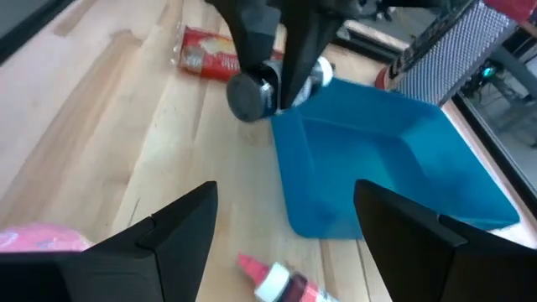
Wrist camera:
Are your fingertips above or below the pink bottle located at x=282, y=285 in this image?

Above.

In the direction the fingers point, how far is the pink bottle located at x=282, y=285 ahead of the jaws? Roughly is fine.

Approximately 5 cm.

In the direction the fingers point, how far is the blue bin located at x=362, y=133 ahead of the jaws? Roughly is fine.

Approximately 29 cm.

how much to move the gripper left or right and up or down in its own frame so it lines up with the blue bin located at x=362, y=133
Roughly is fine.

Right: 13 cm, then down: 6 cm.

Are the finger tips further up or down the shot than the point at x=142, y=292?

Up.

